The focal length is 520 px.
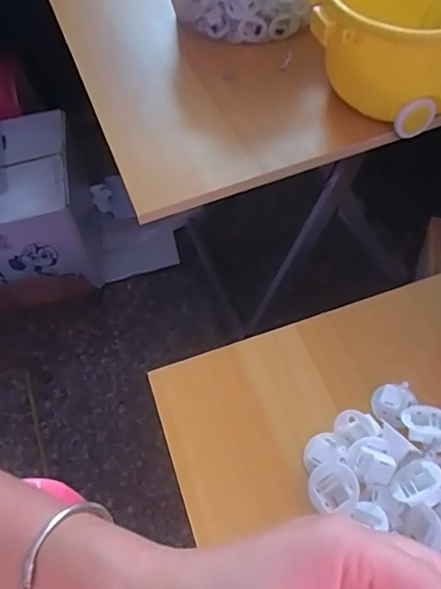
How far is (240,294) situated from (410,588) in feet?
3.02

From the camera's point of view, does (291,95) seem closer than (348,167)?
Yes

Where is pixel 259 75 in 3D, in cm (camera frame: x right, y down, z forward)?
(4.8, -26.5, 63.6)

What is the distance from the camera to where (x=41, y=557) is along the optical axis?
0.719 ft

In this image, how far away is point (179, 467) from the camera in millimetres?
384

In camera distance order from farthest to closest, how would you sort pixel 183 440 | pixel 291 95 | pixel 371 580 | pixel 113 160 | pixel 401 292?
pixel 113 160, pixel 291 95, pixel 401 292, pixel 183 440, pixel 371 580

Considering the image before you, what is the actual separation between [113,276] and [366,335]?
84.0 cm

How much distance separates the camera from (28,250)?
1.06 metres

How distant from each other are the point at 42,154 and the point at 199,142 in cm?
74.3

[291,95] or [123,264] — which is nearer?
[291,95]

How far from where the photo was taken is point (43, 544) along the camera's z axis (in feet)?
0.73

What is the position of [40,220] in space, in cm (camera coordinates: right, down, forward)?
(-33.7, -13.9, 100.3)

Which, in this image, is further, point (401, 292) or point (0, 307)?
point (0, 307)

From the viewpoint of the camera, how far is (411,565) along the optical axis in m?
0.18

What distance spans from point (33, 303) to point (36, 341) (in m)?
0.09

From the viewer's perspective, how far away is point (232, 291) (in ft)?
3.61

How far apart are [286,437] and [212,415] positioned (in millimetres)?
58

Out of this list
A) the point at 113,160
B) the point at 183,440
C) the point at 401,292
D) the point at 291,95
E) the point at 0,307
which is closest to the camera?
the point at 183,440

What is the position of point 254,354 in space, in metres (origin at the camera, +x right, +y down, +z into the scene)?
(0.027, 0.047, 0.407)

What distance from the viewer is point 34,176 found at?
3.628ft

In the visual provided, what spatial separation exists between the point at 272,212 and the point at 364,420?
3.020 ft

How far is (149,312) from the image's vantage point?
1.09 metres

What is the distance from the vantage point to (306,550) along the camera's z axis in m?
0.18
